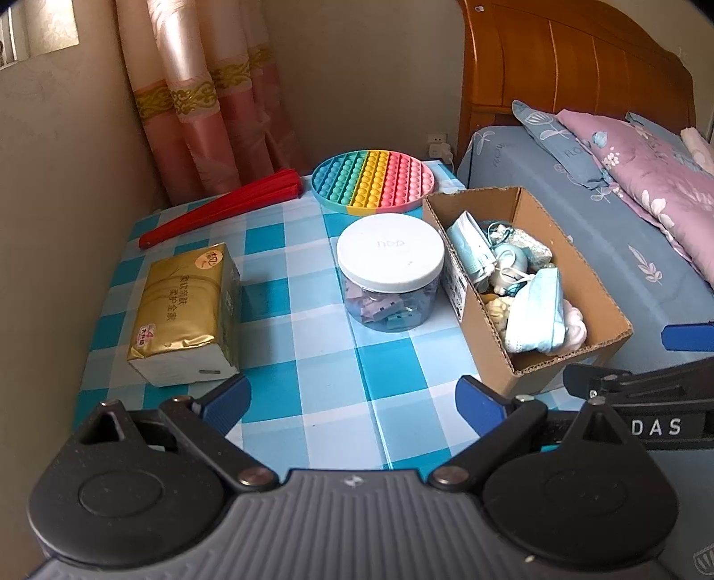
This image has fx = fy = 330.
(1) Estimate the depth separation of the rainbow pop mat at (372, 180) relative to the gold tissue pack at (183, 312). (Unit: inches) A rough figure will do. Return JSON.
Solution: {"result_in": 9}
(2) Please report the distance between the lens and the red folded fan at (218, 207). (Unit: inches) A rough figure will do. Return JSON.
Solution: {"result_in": 19}
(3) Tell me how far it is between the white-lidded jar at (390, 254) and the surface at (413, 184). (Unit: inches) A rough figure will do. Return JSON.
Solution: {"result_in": 10}
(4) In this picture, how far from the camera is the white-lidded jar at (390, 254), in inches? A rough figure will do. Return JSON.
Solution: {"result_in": 11}
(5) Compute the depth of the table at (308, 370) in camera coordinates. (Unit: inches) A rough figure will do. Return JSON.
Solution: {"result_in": 12}
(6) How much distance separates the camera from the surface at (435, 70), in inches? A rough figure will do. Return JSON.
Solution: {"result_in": 38}
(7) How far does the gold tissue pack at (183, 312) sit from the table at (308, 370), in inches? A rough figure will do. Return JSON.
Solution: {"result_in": 5}
